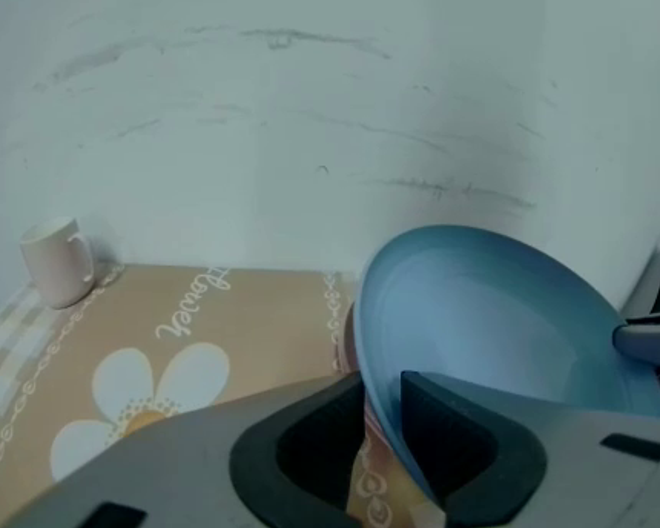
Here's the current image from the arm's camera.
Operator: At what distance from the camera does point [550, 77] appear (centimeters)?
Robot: 19
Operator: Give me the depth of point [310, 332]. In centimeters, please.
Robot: 23
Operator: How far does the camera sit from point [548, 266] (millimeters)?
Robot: 156
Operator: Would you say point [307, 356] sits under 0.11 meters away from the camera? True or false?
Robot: False.
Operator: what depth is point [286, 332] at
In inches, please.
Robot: 9
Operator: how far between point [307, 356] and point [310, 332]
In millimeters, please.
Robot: 30
